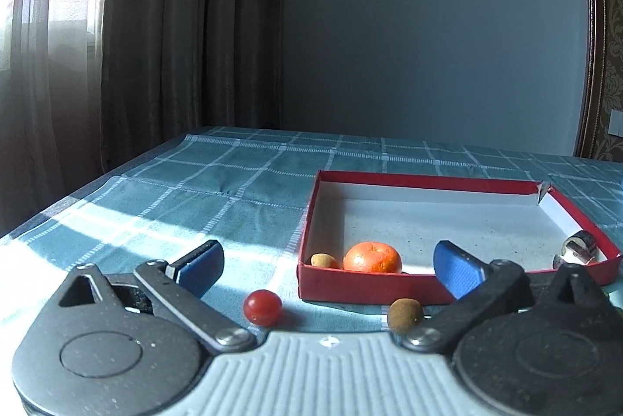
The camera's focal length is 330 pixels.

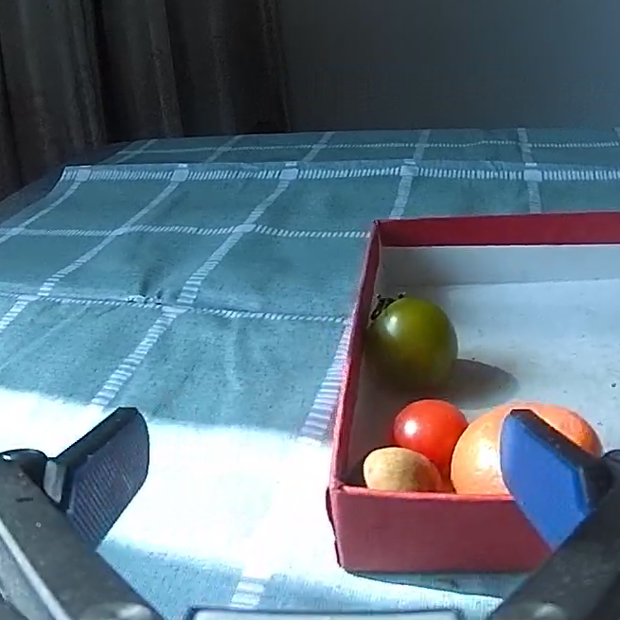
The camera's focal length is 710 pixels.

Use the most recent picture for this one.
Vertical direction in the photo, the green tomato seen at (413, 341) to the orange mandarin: down.
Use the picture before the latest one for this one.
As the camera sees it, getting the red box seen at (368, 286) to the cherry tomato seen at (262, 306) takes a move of 7.1 centimetres left, 0.6 centimetres down and 2.3 centimetres back.
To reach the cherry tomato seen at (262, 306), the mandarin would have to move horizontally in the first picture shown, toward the left.
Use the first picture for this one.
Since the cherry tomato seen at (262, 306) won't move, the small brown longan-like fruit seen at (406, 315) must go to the left in the image to meet it.
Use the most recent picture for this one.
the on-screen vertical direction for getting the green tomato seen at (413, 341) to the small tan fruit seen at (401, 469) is down
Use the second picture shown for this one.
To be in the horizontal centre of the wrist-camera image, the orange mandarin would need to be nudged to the left.
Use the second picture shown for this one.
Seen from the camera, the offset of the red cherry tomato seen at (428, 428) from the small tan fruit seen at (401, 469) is 1.0 centimetres right, 0.5 centimetres up and 2.4 centimetres forward.
